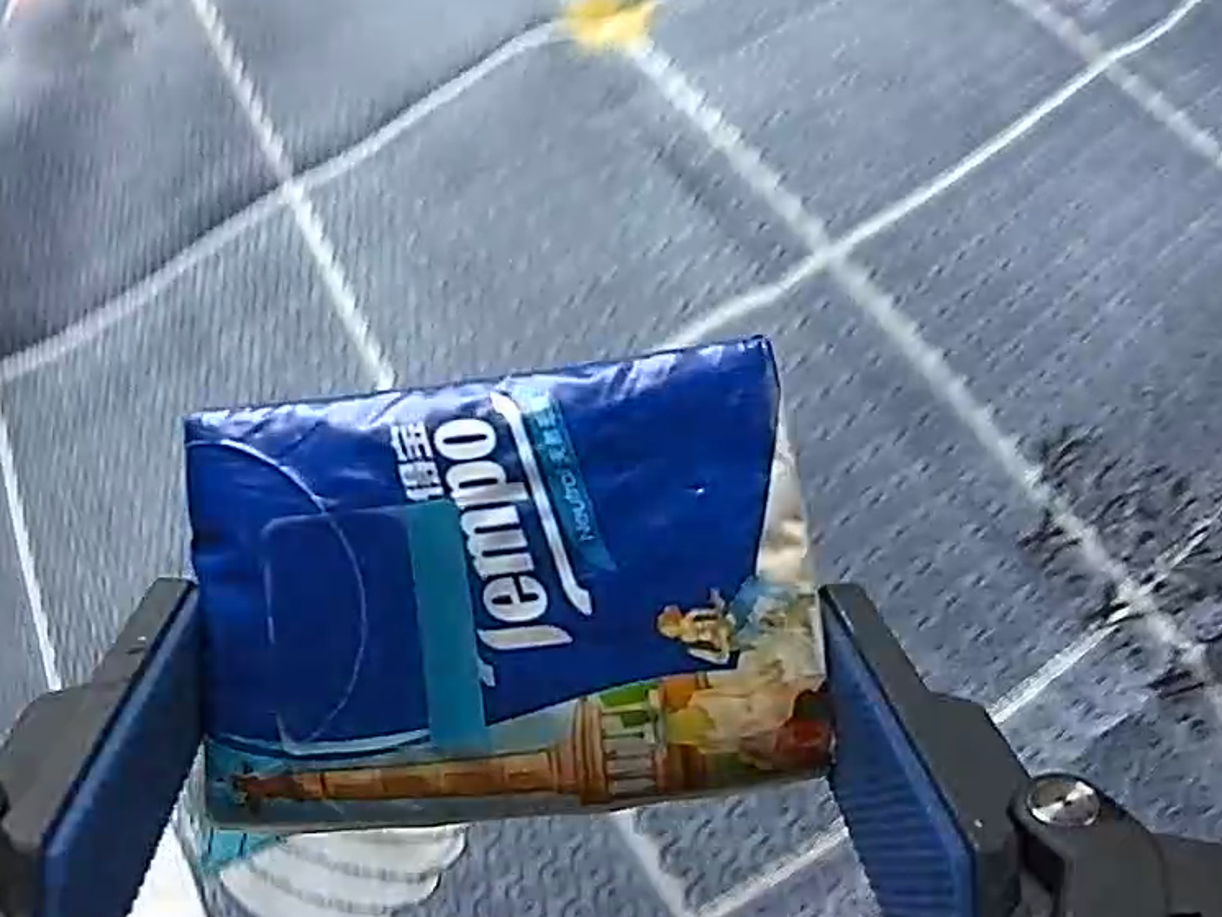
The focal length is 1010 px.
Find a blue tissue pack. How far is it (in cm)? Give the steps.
Pixel: (533, 589)
Opposite edges: (468, 382), (525, 810)
Size in pixels = √((525 - 468)² + (810 - 382)²) = 432 px
Real size ≈ 4.5 cm
Depth = focal length · real size / size in pixels = 1010 · 4.5 / 432 = 10.5 cm
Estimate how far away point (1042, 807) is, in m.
0.070
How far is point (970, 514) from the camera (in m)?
0.188
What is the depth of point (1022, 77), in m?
0.247
